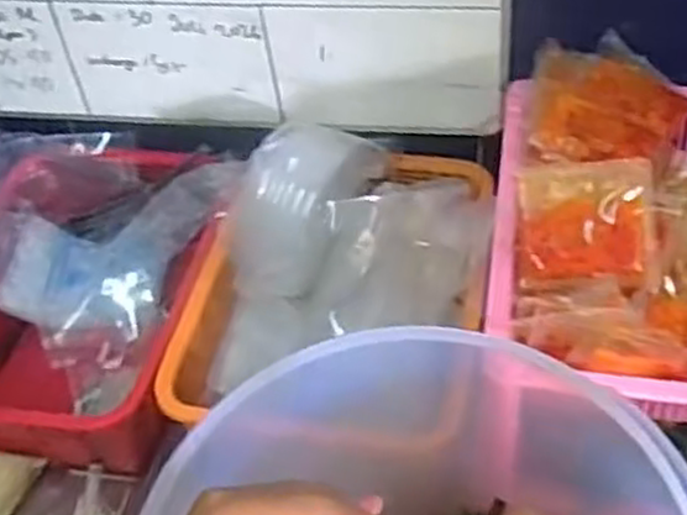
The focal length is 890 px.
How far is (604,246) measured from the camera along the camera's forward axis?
1.887 ft

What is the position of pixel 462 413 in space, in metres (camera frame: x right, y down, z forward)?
(0.082, 0.104, 0.615)

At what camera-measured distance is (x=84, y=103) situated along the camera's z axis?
0.839 m

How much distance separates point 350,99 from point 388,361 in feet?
0.973

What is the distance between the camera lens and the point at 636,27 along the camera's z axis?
0.686m

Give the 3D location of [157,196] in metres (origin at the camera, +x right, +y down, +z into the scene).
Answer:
(-0.172, -0.058, 0.827)

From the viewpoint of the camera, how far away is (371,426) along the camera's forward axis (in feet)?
1.911

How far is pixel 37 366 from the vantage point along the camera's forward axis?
849mm

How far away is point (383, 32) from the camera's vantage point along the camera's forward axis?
0.731 meters

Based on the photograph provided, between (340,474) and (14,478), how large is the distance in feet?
0.957

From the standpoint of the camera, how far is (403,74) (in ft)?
2.488

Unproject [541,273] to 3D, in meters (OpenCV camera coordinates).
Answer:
(0.131, 0.009, 0.585)

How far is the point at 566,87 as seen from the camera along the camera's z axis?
66.1cm

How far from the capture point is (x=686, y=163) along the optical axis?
64.2cm

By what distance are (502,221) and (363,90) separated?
208mm
